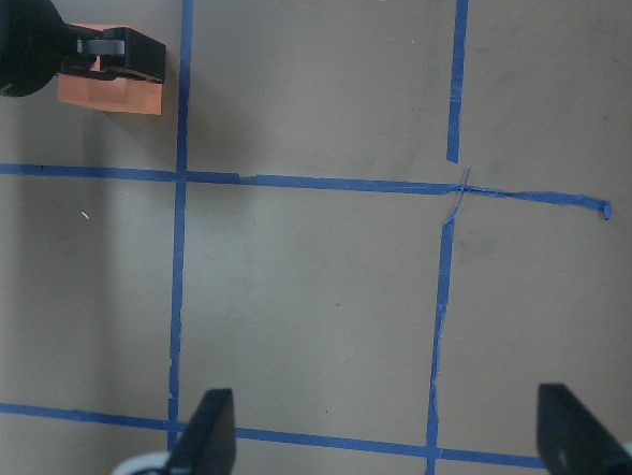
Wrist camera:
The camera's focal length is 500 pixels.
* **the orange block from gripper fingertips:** 35.8 cm.
